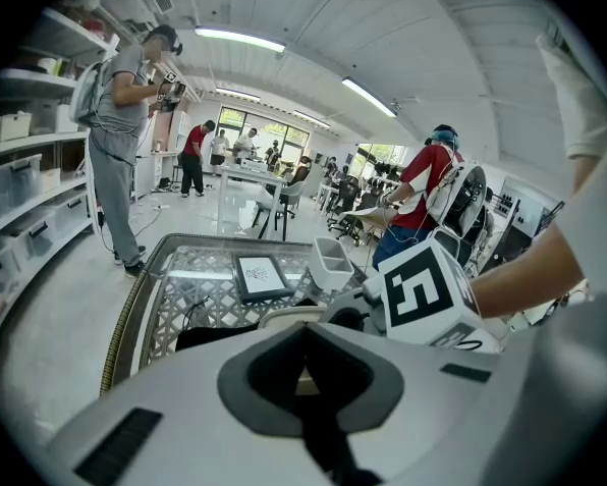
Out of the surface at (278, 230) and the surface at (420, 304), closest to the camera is the surface at (420, 304).
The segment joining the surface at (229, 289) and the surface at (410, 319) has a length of 31.6cm.
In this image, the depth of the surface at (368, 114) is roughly 284.5cm.
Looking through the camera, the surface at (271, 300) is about 31.4cm away.
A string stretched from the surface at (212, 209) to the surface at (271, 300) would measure 248.5cm.
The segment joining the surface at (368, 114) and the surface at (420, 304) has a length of 435.6cm.
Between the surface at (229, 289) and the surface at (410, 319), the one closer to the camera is the surface at (410, 319).
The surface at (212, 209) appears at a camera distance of 224.7cm.
